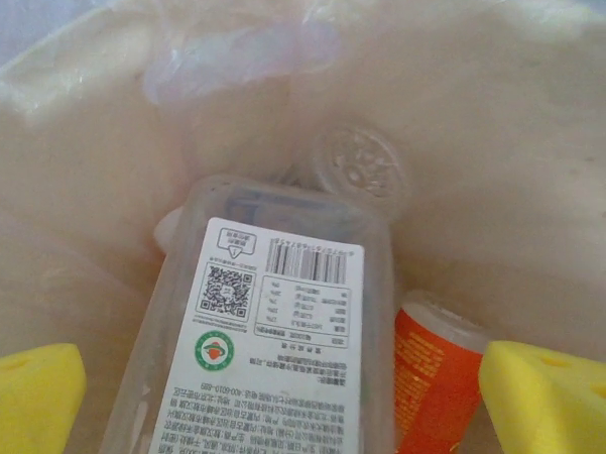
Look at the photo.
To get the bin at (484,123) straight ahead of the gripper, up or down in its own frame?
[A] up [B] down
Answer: A
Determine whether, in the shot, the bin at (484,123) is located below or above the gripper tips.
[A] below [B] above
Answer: B
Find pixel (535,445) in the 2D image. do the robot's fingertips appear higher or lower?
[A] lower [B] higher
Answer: B
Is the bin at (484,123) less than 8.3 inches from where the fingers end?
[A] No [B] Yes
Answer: B
